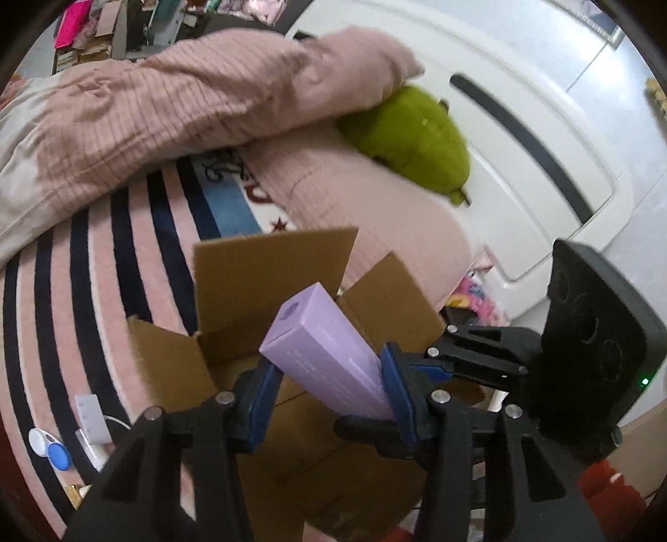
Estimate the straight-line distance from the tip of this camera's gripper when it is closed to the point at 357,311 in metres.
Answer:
0.106

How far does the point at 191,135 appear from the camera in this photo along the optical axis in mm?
272

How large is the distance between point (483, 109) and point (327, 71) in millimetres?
448

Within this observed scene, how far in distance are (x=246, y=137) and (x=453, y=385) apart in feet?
1.558

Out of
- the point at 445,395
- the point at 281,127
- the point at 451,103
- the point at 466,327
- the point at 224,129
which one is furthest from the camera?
the point at 451,103

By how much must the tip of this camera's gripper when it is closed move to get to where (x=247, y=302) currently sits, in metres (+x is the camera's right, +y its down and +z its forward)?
(-0.061, -0.020, 0.047)

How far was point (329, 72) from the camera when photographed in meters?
0.330

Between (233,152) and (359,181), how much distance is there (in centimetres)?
26.8

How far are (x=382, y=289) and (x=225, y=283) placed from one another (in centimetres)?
12.7

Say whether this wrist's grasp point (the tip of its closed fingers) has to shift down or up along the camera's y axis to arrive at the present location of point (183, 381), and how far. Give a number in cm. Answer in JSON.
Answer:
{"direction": "down", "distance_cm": 1.8}

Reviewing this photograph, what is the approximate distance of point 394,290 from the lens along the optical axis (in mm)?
207

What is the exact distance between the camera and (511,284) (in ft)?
1.826

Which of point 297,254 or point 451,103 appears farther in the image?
point 451,103

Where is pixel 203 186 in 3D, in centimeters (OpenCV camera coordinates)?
(-22.2, -16.4, 37.8)

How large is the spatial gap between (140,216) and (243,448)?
37.5 centimetres

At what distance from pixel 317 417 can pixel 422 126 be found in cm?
56.3

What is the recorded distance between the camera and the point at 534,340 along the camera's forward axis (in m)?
0.136

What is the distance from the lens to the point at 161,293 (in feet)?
0.847

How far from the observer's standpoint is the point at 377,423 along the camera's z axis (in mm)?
99

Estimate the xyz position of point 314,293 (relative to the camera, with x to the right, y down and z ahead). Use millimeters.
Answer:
(-7, 5, 104)

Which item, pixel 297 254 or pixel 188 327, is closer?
pixel 297 254

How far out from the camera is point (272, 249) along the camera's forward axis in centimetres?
16.3

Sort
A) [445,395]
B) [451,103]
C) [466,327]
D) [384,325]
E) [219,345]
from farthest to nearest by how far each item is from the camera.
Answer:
[451,103] > [384,325] > [219,345] > [466,327] > [445,395]

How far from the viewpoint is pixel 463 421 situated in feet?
0.201

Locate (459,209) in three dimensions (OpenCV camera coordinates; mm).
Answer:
(303, -175, 542)

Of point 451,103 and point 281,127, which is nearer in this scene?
point 281,127

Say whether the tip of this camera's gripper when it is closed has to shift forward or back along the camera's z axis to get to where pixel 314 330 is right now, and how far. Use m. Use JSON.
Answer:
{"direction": "back", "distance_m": 0.044}
